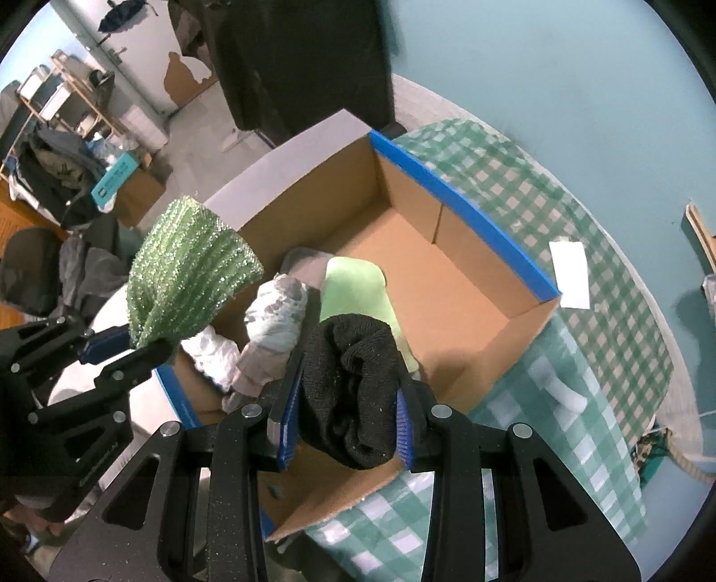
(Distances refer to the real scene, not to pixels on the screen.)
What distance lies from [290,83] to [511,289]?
2.585ft

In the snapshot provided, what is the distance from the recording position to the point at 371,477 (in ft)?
0.552

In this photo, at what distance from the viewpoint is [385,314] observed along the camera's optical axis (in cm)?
28.0

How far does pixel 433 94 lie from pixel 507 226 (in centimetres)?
52.1

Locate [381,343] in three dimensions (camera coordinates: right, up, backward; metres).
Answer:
(0.012, -0.019, -0.096)

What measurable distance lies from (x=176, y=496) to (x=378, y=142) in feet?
0.901

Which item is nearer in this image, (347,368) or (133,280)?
(347,368)

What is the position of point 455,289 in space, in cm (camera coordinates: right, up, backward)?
(11.7, 0.1, -28.1)

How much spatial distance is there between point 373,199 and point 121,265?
3.320 ft

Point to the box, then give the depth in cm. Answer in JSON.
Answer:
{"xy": [425, 269], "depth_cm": 29.4}

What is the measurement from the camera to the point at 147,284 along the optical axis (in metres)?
0.130

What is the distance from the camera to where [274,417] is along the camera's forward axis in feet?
0.242

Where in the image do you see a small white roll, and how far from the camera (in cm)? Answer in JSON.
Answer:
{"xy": [566, 394], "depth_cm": 22.1}

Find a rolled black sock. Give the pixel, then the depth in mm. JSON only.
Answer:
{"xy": [349, 384], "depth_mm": 96}

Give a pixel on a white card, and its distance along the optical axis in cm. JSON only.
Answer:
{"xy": [570, 272], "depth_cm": 53.8}

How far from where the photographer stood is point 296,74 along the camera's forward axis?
608mm

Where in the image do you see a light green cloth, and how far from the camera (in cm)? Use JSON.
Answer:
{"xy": [358, 286], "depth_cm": 27.0}

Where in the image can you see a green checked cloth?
[581, 358]

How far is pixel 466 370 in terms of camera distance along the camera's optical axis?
250 millimetres

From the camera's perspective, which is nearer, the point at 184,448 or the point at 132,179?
the point at 184,448

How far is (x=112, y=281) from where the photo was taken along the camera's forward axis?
0.739 meters

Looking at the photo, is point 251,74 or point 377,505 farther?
point 251,74

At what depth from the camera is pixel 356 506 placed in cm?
23.3
